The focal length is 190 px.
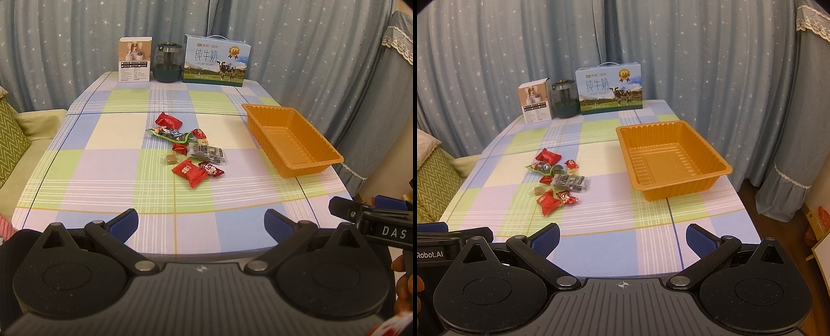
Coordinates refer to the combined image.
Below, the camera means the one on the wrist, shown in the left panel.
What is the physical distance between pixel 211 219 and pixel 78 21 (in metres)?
1.08

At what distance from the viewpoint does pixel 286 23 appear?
76.5 centimetres

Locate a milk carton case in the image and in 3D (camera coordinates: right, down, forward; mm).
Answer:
[216,61], at (63, -424, 725)

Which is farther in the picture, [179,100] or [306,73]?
[306,73]

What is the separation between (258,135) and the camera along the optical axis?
1.633 ft

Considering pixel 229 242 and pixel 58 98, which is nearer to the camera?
pixel 229 242

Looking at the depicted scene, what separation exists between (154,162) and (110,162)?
99 mm

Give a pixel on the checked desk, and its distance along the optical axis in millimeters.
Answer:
[103, 166], 378 millimeters

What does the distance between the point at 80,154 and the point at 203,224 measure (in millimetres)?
321

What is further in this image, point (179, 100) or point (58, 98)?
point (58, 98)

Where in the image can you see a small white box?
[135,60]

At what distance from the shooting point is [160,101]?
61.1 centimetres

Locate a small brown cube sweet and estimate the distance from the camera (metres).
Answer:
[170, 158], 0.411 metres

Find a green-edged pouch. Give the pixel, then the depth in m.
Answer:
(169,135), 0.446 m

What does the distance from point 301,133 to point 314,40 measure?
2.701ft

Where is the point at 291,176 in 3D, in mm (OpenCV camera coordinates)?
(216, 32, 424)

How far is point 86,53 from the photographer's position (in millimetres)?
762

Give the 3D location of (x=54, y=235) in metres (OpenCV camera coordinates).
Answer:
(-0.071, 0.035, 0.068)

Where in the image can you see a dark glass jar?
(167, 62)

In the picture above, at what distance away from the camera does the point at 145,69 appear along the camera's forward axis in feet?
2.29

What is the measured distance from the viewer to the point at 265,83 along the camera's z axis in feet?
3.39

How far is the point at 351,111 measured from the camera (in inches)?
44.30

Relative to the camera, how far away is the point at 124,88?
66.2 centimetres
